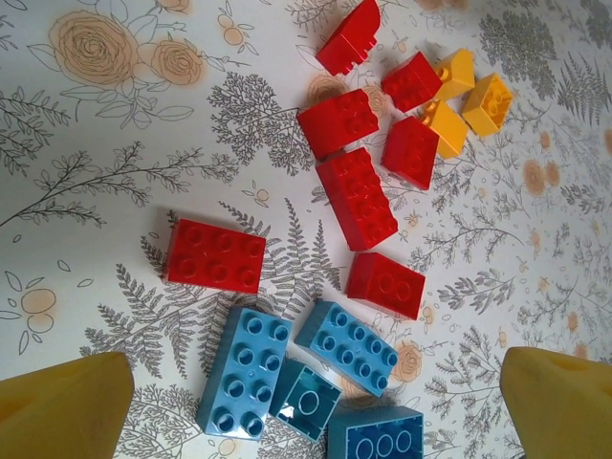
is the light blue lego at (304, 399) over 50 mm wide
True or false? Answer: false
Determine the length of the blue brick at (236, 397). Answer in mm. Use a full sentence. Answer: The estimate for the length of the blue brick at (236, 397) is 63 mm.
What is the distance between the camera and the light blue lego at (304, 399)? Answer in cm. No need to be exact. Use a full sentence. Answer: Relative to the camera, the light blue lego at (304, 399) sits at a depth of 21 cm.
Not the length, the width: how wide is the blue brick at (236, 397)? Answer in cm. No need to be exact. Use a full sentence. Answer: Measured across, the blue brick at (236, 397) comes to 4 cm.
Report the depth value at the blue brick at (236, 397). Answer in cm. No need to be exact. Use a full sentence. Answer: The blue brick at (236, 397) sits 19 cm from the camera.
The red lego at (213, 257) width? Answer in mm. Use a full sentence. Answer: The red lego at (213, 257) is approximately 31 mm in width.
